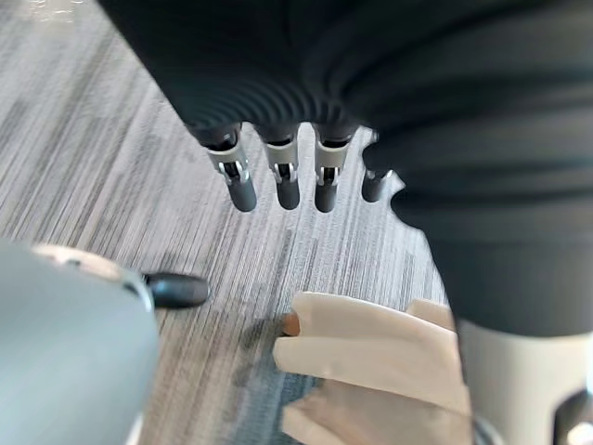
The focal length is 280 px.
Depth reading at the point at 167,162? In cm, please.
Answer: 60.6
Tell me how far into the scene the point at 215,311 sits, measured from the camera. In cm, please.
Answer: 56.4
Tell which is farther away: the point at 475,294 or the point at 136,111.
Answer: point at 136,111
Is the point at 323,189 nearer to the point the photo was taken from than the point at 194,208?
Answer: Yep.
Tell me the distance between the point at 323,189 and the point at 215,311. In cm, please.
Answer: 47.3
